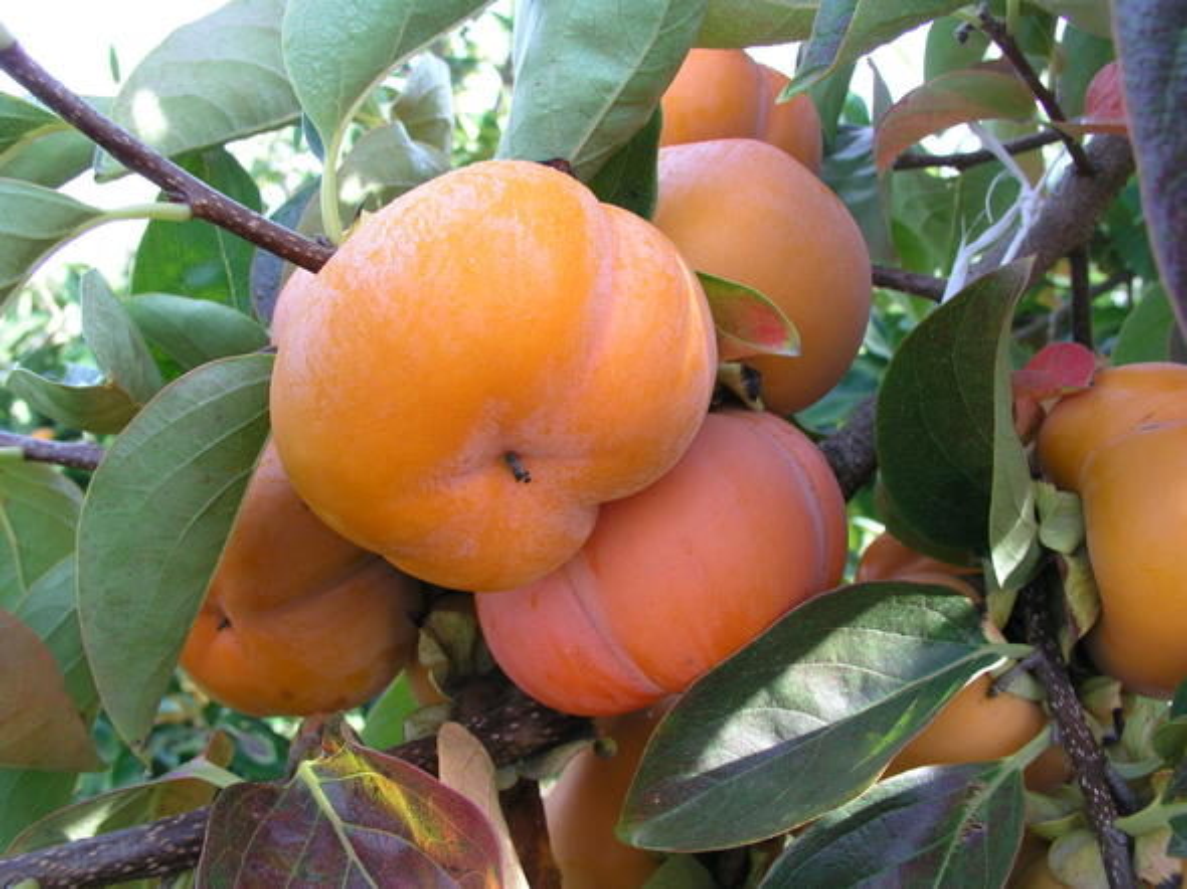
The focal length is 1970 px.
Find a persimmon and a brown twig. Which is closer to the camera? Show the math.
Persimmon: at (489, 375), depth ≈ 35.3 cm
Brown twig: at (1033, 85), depth ≈ 47.8 cm
Comparison: 35.3 < 47.8
Closer: persimmon
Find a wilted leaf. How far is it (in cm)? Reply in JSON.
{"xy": [805, 717], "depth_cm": 39.5}
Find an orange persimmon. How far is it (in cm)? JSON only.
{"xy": [679, 574], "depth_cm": 39.1}
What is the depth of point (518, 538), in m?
0.38
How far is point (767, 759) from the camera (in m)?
0.39
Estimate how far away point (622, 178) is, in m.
0.42
